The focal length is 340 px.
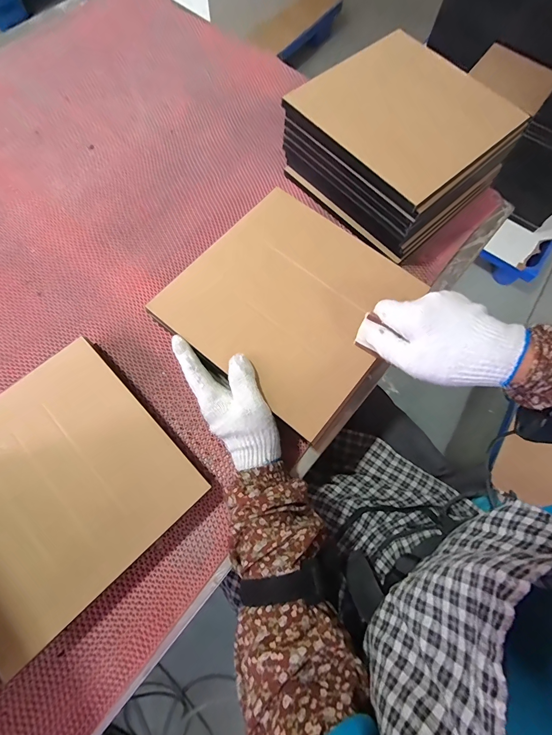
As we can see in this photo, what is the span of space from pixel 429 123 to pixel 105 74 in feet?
1.833

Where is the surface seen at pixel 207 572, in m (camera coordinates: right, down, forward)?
(-0.076, 0.227, 0.376)

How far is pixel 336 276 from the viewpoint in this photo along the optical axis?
0.413 meters

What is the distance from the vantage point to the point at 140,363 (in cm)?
44.9

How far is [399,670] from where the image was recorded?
0.821 feet

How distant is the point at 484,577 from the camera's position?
0.210m

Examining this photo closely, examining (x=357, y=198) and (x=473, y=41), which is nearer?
(x=357, y=198)

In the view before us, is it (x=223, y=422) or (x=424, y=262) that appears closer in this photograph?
(x=223, y=422)

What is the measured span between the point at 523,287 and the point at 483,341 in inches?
47.07

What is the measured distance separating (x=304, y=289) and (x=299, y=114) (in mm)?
249

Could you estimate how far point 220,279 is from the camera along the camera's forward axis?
414 millimetres

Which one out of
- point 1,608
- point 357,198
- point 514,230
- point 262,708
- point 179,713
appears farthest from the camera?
point 514,230

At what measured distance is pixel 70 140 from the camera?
1.823 feet

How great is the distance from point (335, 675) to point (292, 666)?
45 mm

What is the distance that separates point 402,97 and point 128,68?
0.483 meters

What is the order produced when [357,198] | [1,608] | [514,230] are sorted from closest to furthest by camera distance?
[1,608]
[357,198]
[514,230]

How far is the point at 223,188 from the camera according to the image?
546mm

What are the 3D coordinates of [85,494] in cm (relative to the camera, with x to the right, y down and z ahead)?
(-20.3, 13.5, 36.2)

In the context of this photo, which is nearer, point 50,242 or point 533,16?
point 50,242

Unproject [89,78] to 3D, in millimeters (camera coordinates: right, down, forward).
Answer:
(-326, -504, 592)

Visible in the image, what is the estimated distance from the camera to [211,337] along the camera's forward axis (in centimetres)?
38.6

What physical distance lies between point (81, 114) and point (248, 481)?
0.663m

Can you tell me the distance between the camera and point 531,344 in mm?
289
